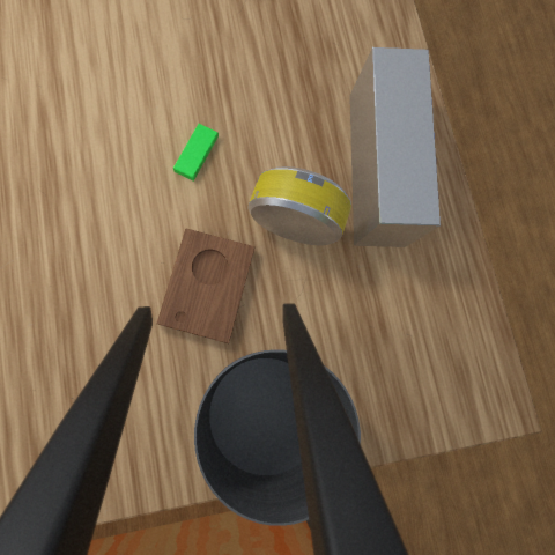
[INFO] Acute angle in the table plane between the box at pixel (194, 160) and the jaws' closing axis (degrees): 63 degrees
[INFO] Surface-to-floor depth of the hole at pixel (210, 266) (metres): 0.006 m
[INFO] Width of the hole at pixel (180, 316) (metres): 0.010 m
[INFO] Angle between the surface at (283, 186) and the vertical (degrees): 64 degrees
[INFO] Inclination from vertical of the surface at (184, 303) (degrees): 90 degrees
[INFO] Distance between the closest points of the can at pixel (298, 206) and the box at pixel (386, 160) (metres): 0.016 m
